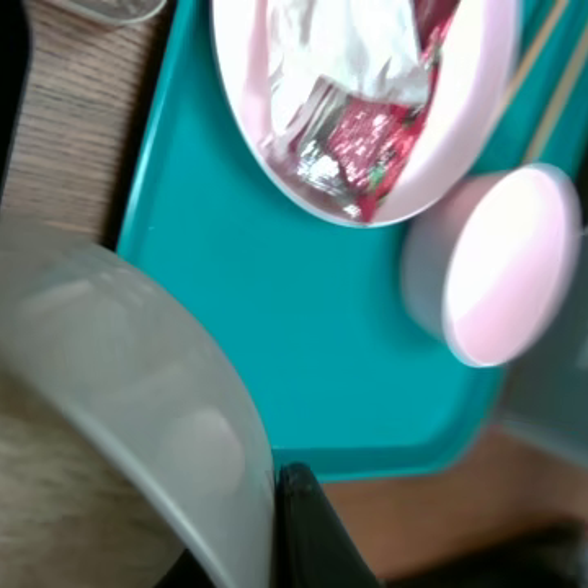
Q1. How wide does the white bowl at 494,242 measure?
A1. 0.121 m

